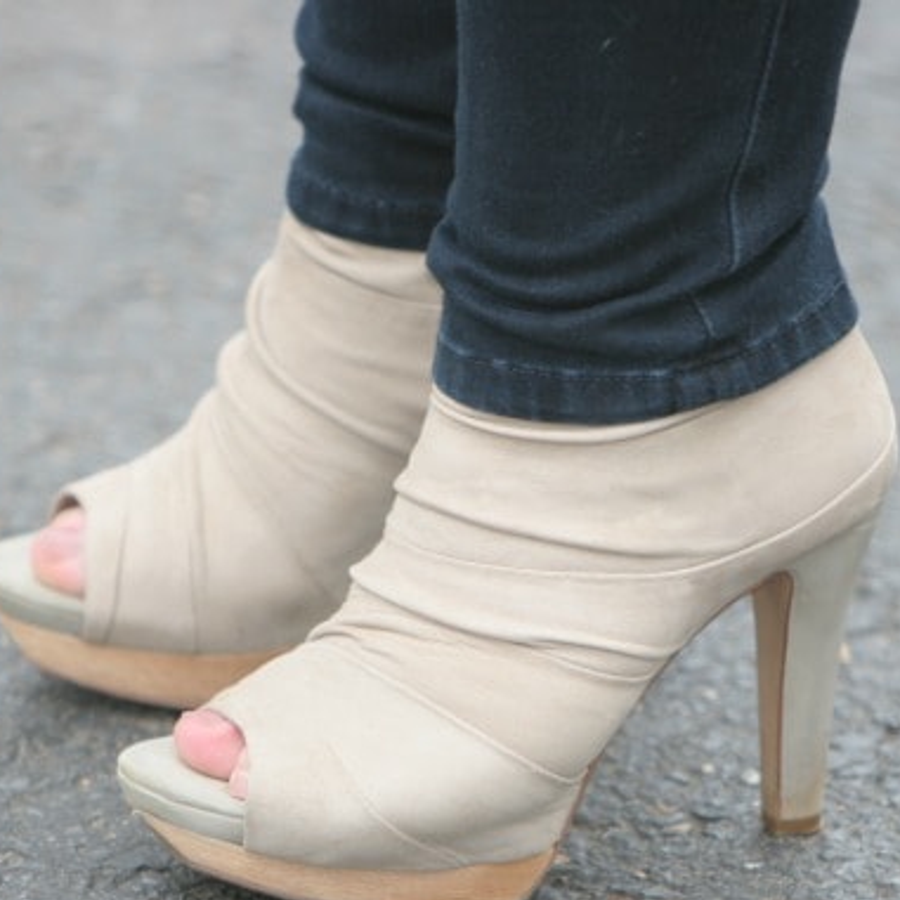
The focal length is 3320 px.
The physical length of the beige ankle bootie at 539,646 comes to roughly 23 centimetres.
